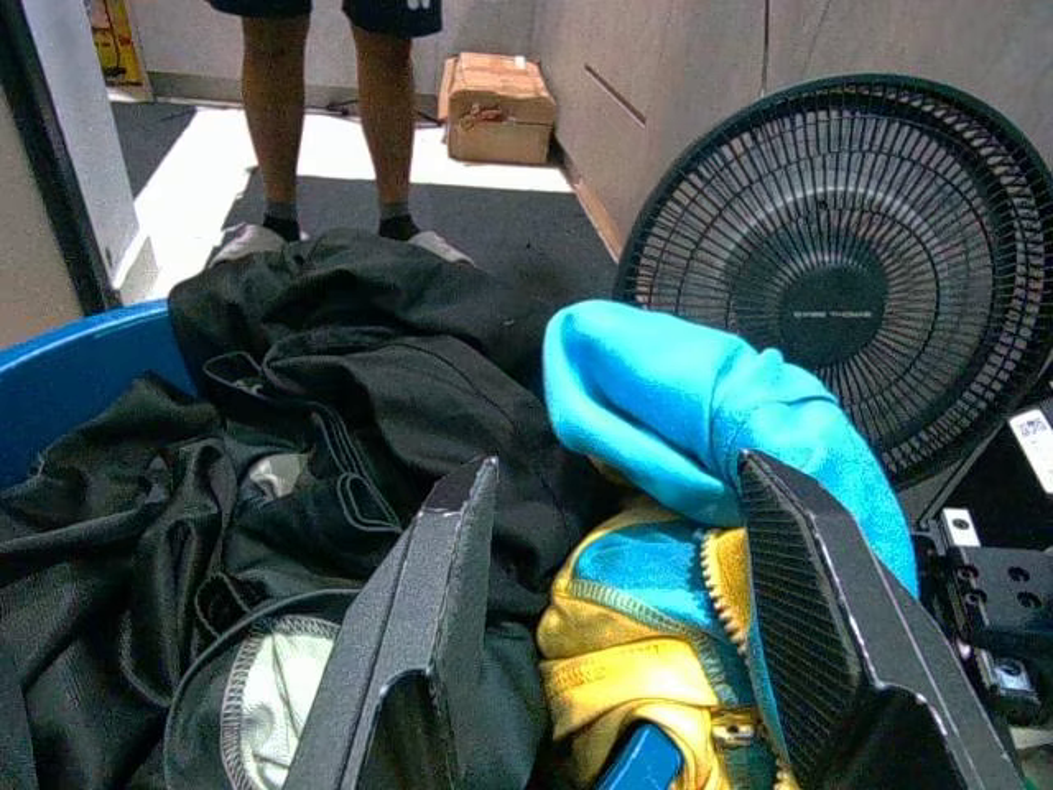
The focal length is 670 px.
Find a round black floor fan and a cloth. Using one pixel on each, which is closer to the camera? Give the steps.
Round black floor fan: pixel (858, 226), depth ≈ 50.7 cm
Cloth: pixel (663, 395), depth ≈ 21.5 cm
Comparison: 21.5 < 50.7
Closer to the camera: cloth
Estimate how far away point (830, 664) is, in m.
0.074
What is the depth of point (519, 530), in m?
0.247
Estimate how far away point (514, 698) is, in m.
0.214
